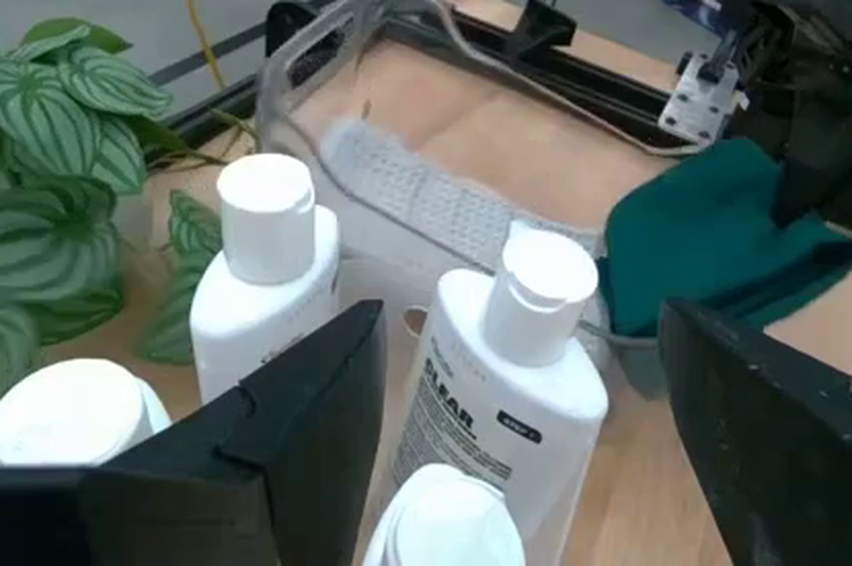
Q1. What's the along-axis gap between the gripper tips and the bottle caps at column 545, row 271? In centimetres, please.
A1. 6.5

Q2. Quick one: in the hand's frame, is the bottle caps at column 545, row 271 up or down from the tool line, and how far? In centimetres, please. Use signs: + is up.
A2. -2.2

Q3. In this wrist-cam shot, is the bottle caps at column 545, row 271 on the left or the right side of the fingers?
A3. right

